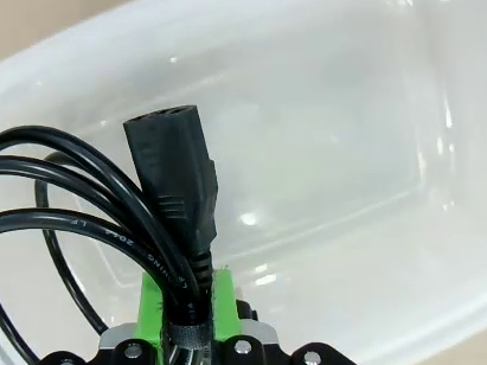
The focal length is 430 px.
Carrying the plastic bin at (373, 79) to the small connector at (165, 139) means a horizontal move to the left in the frame.
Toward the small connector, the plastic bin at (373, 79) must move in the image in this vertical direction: down.
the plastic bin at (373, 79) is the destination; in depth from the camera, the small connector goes farther
